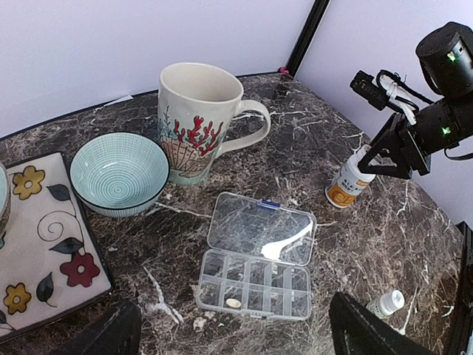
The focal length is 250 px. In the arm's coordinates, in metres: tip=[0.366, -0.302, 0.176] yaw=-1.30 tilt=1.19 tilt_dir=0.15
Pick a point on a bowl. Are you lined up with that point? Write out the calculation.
Bowl: at (119, 171)
Going straight down, the gripper lands at: (188, 347)
Gap right in the picture ≈ -0.105 m
Gap up in the picture ≈ 0.182 m
Picture right, in the arm's axes = (cos(yaw), sin(yaw)) = (cos(-1.30), sin(-1.30)) = (0.267, -0.964)
Picture up, in the arm's axes = (-sin(yaw), cos(yaw)) = (0.964, 0.267)
Move = gap right · picture right + gap up · picture up = -0.105 · (0.267, -0.964) + 0.182 · (0.964, 0.267) = (0.147, 0.150) m
Target = tip + move = (0.366, -0.302) + (0.147, 0.150) = (0.513, -0.152) m
Length of the move = √(0.147² + 0.150²) = 0.210 m
Lined up (within 0.02 m)? 0.210 ≥ 0.02, so no
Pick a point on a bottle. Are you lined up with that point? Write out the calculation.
Bottle: at (389, 302)
Going straight down, the gripper lands at: (188, 347)
Gap right in the picture ≈ 0.232 m
Gap up in the picture ≈ 0.032 m
Picture right, in the arm's axes = (cos(yaw), sin(yaw)) = (cos(-1.30), sin(-1.30)) = (0.267, -0.964)
Picture up, in the arm's axes = (-sin(yaw), cos(yaw)) = (0.964, 0.267)
Move = gap right · picture right + gap up · picture up = 0.232 · (0.267, -0.964) + 0.032 · (0.964, 0.267) = (0.093, -0.215) m
Target = tip + move = (0.366, -0.302) + (0.093, -0.215) = (0.459, -0.517) m
Length of the move = √(0.093² + (-0.215)²) = 0.234 m
Lined up (within 0.02 m)? 0.234 ≥ 0.02, so no
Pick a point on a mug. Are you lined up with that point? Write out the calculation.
Mug: at (197, 134)
Going straight down, the gripper lands at: (188, 347)
Gap right in the picture ≈ -0.020 m (as if seen from straight overhead; perspective puts the point's pixel right of the landing spot)
Gap up in the picture ≈ 0.190 m
Picture right, in the arm's axes = (cos(yaw), sin(yaw)) = (cos(-1.30), sin(-1.30)) = (0.267, -0.964)
Picture up, in the arm's axes = (-sin(yaw), cos(yaw)) = (0.964, 0.267)
Move = gap right · picture right + gap up · picture up = -0.020 · (0.267, -0.964) + 0.190 · (0.964, 0.267) = (0.178, 0.070) m
Target = tip + move = (0.366, -0.302) + (0.178, 0.070) = (0.544, -0.232) m
Length of the move = √(0.178² + 0.070²) = 0.191 m
Lined up (within 0.02 m)? 0.191 ≥ 0.02, so no
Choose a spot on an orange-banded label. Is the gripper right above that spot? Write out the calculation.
Orange-banded label: at (341, 197)
Going straight down, the gripper lands at: (188, 347)
Gap right in the picture ≈ 0.218 m
Gap up in the picture ≈ 0.212 m
Picture right, in the arm's axes = (cos(yaw), sin(yaw)) = (cos(-1.30), sin(-1.30)) = (0.267, -0.964)
Picture up, in the arm's axes = (-sin(yaw), cos(yaw)) = (0.964, 0.267)
Move = gap right · picture right + gap up · picture up = 0.218 · (0.267, -0.964) + 0.212 · (0.964, 0.267) = (0.263, -0.154) m
Target = tip + move = (0.366, -0.302) + (0.263, -0.154) = (0.629, -0.456) m
Length of the move = √(0.263² + (-0.154)²) = 0.305 m
Lined up (within 0.02 m)? 0.305 ≥ 0.02, so no
